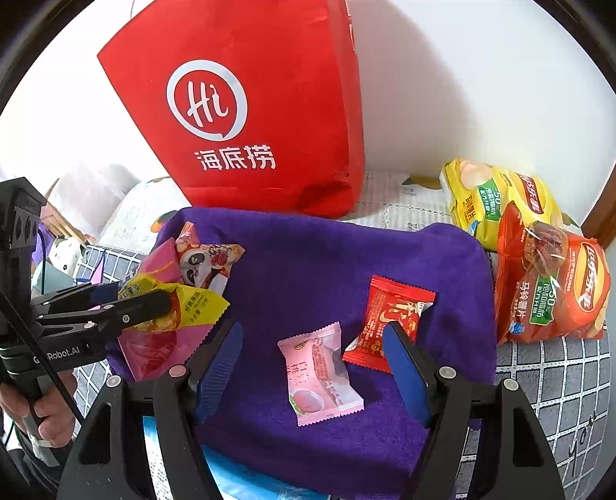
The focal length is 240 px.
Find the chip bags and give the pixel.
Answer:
(540, 269)

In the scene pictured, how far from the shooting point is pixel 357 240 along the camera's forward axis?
20.3 centimetres

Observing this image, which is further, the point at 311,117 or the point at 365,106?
the point at 365,106

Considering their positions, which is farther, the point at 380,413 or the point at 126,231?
the point at 126,231

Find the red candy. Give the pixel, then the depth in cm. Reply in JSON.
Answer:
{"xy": [377, 312], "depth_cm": 17.3}

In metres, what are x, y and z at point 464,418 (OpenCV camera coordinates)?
(0.046, 0.048, 0.045)

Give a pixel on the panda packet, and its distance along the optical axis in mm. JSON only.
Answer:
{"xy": [209, 266], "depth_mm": 193}

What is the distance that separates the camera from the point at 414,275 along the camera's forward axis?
0.184 meters

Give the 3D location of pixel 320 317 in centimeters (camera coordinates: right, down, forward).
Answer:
(1.0, 5.6, 19.4)

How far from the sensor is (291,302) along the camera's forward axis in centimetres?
20.7

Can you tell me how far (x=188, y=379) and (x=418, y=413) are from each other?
8.1cm

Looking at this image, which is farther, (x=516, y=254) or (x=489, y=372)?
(x=516, y=254)

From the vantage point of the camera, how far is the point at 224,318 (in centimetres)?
21.0

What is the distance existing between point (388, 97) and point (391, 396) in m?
0.300

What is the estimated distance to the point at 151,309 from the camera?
131 mm

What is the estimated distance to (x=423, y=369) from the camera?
0.071 meters

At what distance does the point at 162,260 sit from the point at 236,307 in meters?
0.083

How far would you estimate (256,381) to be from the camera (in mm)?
172

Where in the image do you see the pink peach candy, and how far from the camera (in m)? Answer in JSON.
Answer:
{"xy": [320, 374], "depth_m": 0.149}

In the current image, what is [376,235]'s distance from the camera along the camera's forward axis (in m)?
0.199

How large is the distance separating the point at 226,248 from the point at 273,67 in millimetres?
156
